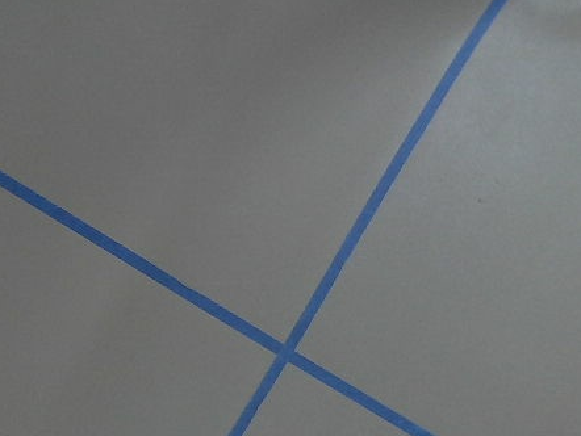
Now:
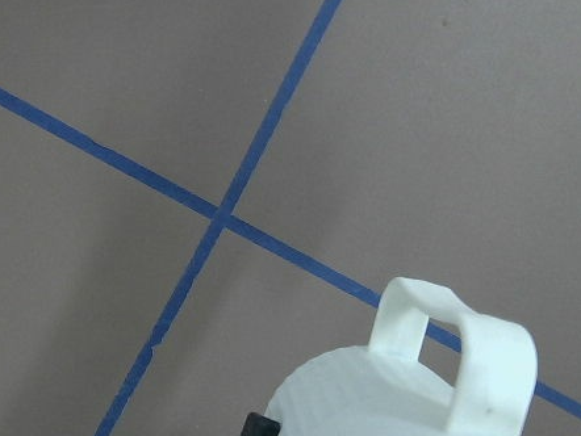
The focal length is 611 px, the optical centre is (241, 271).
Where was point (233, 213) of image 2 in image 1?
[296, 350]
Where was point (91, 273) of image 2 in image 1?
[168, 398]
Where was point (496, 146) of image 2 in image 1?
[520, 303]
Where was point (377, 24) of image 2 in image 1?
[424, 198]
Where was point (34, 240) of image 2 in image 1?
[122, 366]
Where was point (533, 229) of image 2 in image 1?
[550, 375]
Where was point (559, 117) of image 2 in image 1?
[572, 282]
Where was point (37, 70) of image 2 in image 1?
[138, 221]
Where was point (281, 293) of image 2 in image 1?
[334, 422]
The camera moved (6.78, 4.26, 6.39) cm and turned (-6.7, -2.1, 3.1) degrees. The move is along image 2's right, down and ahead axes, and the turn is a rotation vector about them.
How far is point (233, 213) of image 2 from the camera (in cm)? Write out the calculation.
Match in image 1: (296, 350)
Lens distortion: small
With the camera's turn undone = (296, 350) rotated by (6.7, 2.1, -3.1) degrees = (320, 275)
Disparity in x = 320 - 233 = 87 px
Pixels from centre = 320 - 241 = 79 px
Depth = (focal length × move right - pixels from centre × move ahead) / disparity = (611 × 6.78 - 79 × 6.39) / 87 = (4142.58 - 504.81) / 87 = 3637.77 / 87 = 41.8 cm
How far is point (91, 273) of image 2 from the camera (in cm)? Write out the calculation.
Match in image 1: (168, 398)
Lens distortion: small
With the camera's turn undone = (168, 398) rotated by (6.7, 2.1, -3.1) degrees = (197, 328)
Disparity in x = 197 - 91 = 106 px
Pixels from centre = 197 - 241 = -44 px
Depth = (focal length × move right - pixels from centre × move ahead) / disparity = (611 × 6.78 - (-44) × 6.39) / 106 = (4142.58 - (-281.16)) / 106 = 4423.74 / 106 = 41.7 cm
